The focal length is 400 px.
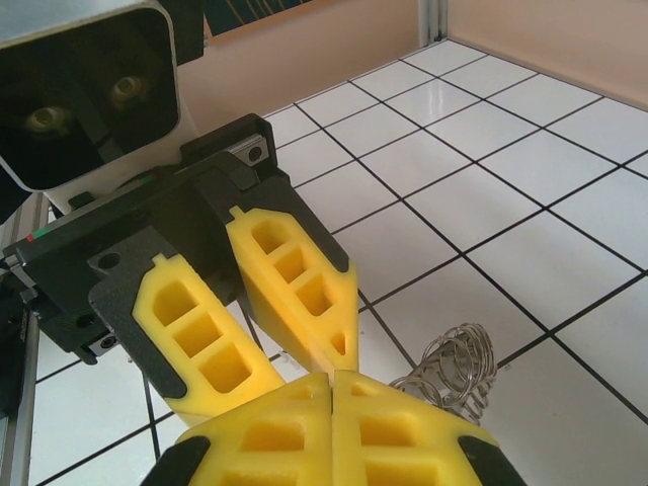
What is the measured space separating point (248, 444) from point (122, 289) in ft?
0.203

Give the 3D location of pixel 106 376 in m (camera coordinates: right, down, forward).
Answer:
(-0.194, 0.115, 0.354)

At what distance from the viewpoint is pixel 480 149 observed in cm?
46.9

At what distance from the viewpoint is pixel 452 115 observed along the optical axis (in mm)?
528

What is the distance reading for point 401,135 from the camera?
20.49 inches

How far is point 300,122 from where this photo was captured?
0.600 metres

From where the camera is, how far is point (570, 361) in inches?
11.15

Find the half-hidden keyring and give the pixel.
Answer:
[454,361]

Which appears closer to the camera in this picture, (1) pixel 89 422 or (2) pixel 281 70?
(1) pixel 89 422

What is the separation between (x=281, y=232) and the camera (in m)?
0.128

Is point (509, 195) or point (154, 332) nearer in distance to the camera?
point (154, 332)

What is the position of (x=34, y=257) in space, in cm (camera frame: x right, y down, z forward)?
(-8.1, 0.3, 11.1)

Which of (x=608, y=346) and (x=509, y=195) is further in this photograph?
(x=509, y=195)

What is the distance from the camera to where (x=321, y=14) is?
0.659 m

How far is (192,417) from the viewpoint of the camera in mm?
97

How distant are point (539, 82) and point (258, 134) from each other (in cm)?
53.1

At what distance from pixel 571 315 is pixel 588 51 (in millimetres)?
408
